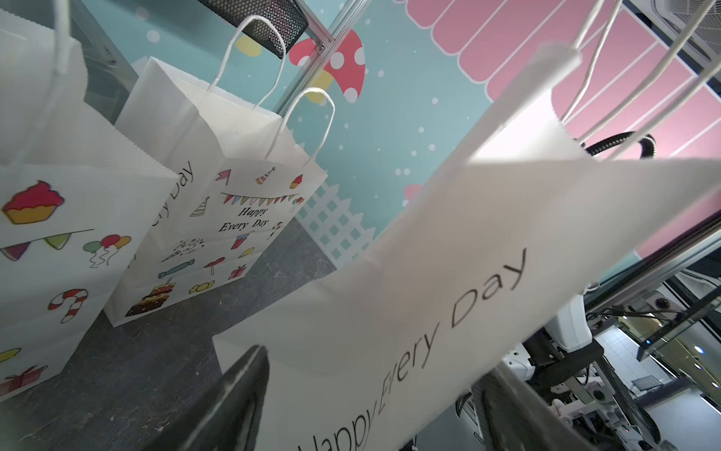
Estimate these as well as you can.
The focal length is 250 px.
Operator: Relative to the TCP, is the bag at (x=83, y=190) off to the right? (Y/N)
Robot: N
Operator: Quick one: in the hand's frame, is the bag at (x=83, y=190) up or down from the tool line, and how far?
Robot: up by 3.9 centimetres
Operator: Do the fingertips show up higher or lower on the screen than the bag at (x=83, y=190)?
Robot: lower
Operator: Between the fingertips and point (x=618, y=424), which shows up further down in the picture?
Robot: point (x=618, y=424)
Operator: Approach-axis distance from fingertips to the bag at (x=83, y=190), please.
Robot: 6.7 centimetres
